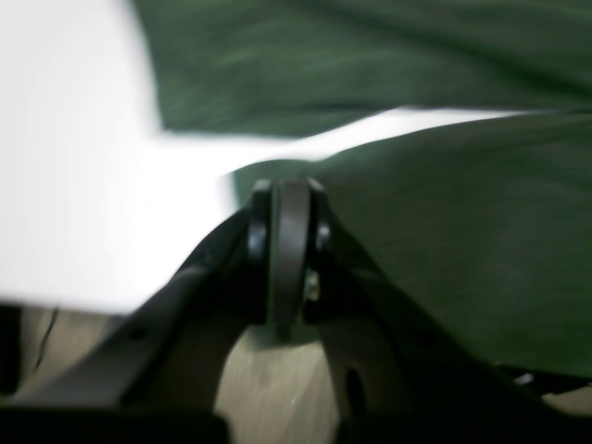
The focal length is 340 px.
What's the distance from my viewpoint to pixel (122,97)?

~154 mm

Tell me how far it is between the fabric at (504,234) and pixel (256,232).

~119 mm

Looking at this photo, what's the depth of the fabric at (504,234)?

~150 mm

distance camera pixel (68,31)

~155 mm

